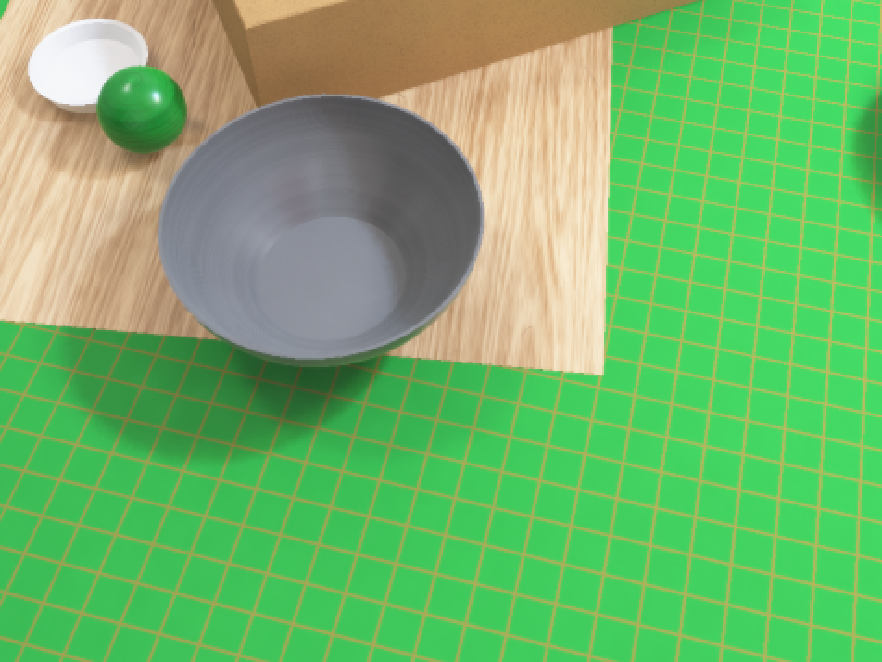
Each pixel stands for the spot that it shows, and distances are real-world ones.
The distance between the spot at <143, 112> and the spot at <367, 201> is 106 mm.
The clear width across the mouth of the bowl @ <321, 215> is 125 mm.
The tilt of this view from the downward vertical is 30 degrees.
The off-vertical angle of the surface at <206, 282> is 39 degrees.
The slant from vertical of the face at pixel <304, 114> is 17 degrees.
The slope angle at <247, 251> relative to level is 41 degrees.
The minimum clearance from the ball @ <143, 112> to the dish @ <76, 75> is 6 mm.
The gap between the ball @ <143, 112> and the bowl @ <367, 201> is 42 mm.
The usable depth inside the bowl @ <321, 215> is 44 mm.
